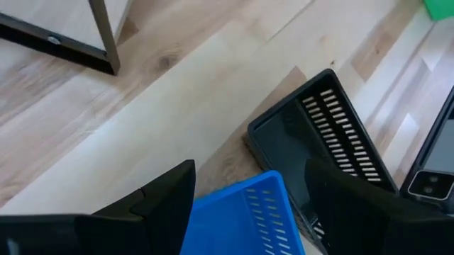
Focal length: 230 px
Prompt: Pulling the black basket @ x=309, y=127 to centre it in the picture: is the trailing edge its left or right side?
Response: right

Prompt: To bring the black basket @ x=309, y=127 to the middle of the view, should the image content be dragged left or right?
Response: left

